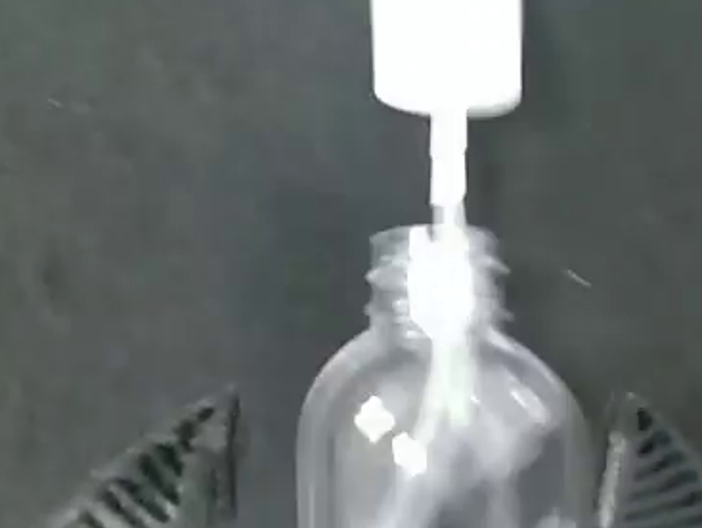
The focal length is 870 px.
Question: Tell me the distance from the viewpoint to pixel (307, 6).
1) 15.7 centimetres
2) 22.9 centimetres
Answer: 1

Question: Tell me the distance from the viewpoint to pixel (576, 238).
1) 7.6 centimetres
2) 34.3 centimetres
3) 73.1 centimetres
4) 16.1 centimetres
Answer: 4

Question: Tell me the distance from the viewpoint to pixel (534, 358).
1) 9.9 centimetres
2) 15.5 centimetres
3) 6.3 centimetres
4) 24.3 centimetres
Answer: 2

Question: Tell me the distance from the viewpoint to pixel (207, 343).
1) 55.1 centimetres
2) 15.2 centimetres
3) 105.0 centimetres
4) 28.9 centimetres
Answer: 2

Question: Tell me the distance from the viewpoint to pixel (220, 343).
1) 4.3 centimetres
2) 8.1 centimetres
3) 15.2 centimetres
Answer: 3

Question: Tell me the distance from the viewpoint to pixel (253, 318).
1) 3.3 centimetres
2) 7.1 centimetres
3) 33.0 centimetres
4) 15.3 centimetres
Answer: 4

